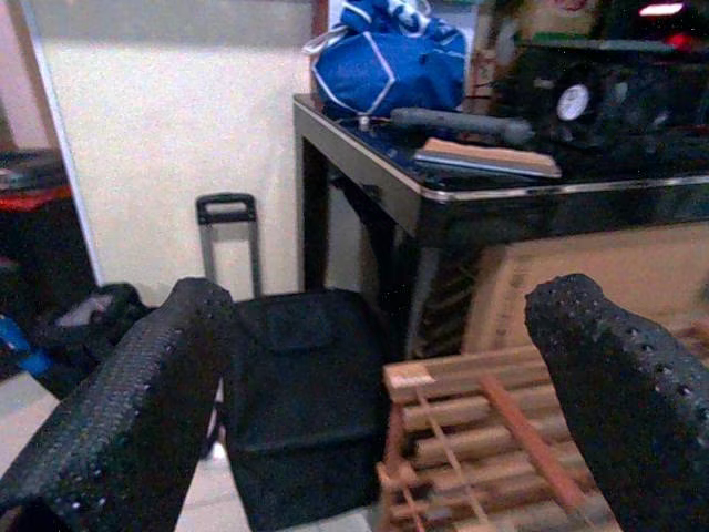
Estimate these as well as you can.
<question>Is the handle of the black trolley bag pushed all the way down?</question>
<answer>No, it is extended upward.</answer>
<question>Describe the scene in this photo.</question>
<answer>The photo shows a cluttered corner of a room, with a black table holding a blue bag and other items. On the floor in front of it are a black wheeled case with its handle pulled up and a wooden slatted object. Two dark, textured gripper fingers reach in from the lower left and right.</answer>
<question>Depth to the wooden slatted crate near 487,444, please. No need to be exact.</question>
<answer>About 46cm</answer>
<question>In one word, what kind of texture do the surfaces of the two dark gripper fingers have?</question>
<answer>Bumpy</answer>
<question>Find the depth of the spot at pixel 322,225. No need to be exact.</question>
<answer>About 121cm</answer>
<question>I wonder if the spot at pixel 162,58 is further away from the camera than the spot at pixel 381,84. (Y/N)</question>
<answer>Y</answer>
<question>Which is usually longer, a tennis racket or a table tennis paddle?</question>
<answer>A tennis racket</answer>
